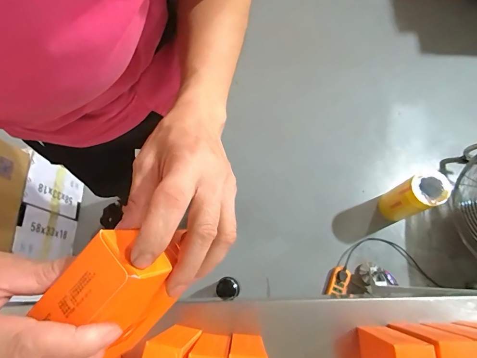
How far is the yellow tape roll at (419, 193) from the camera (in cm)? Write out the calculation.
Edges: (378, 209), (449, 182)
Real size: about 27.2 cm
Size in the image = sqrt((449 - 378)^2 + (209 - 182)^2) = 76 px
Focal length: about 300 px
Depth = focal length * real size / size in the image = 300 * 27.2 / 76 = 107.4 cm
